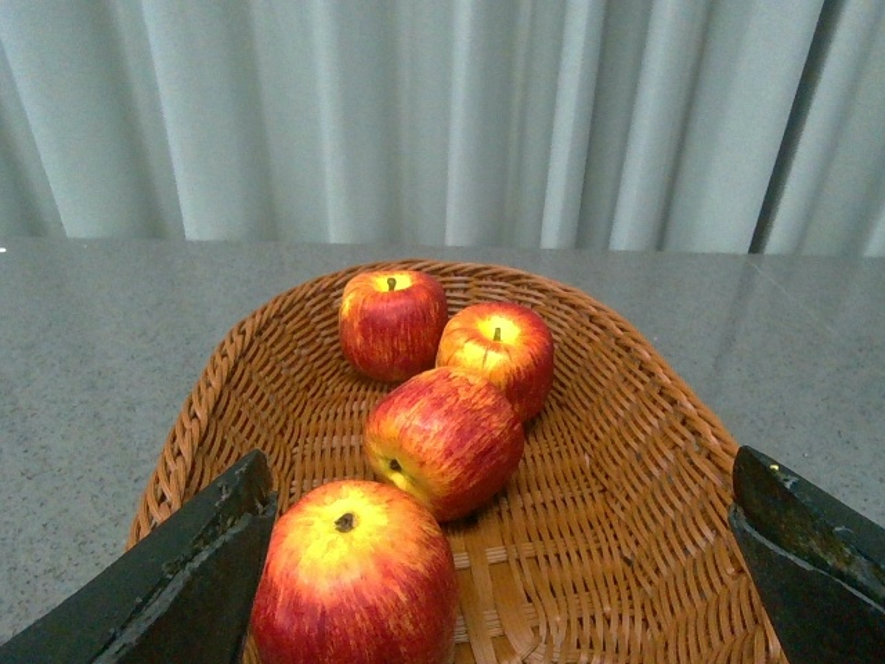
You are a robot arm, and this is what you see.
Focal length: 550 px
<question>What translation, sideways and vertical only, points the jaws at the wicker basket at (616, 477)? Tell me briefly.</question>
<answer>The move is 0.080 m right and 0.132 m down.</answer>
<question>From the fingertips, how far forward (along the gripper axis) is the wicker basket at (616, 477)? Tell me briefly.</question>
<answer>The wicker basket at (616, 477): 0.130 m.</answer>
